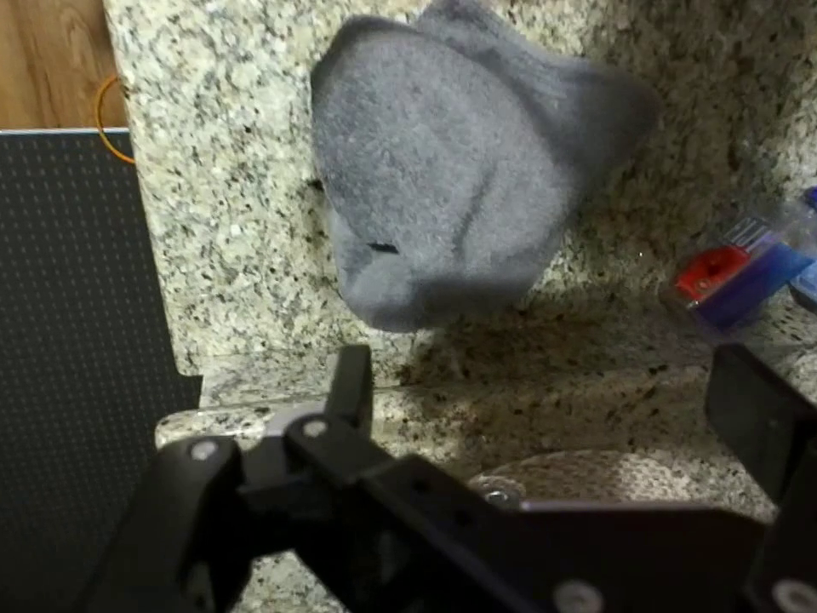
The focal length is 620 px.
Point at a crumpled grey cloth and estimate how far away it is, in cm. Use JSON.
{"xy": [448, 171], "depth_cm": 37.6}
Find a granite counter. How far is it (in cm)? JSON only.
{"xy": [237, 212], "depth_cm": 50.1}
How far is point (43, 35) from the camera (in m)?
1.156
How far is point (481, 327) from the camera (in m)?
0.611
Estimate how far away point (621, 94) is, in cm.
43.3
